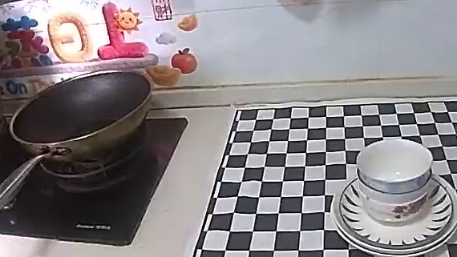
1. Swinging the camera right or left: which one points it more away from the plate at <360, 230>?
left
2. If the camera had to face away from the bowl at <395, 165>, which way would it rotate, right or left?
left
3. Which half of the photo, left or right, would you crop off to keep the part of the plate at <360, 230>?
left
